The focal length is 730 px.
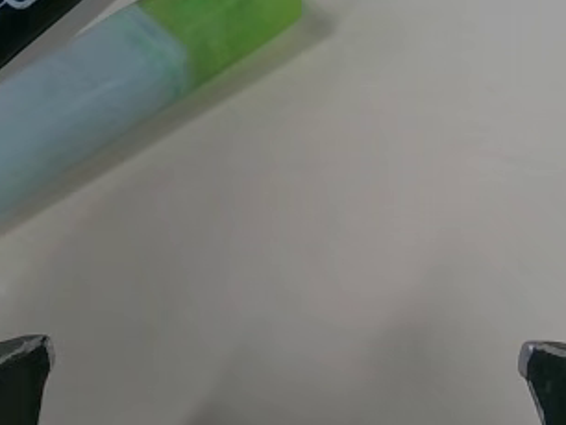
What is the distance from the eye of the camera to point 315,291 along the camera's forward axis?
0.148 meters

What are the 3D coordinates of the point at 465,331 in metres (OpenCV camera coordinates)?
(0.034, 0.023, 0.139)

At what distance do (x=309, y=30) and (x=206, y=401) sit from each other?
0.100 meters

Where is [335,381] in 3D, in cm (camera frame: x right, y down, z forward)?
(1.0, 3.2, 13.5)

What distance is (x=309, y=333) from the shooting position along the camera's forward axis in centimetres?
14.2

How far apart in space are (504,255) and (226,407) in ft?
0.208

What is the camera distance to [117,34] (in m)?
0.169

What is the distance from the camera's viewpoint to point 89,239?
0.513ft

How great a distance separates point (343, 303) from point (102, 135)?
68 millimetres

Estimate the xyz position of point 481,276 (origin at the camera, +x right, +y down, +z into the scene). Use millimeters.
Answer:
(39, 13, 147)

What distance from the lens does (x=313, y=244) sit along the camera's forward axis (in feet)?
0.507

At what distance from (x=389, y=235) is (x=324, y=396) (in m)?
0.039

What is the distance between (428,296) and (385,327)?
1.1 centimetres

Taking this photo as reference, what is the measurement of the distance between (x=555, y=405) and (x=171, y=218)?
0.090m

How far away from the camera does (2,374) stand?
0.081 metres

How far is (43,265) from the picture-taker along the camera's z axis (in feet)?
0.501

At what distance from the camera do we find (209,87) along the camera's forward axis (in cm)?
18.0

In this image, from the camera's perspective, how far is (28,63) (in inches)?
7.28
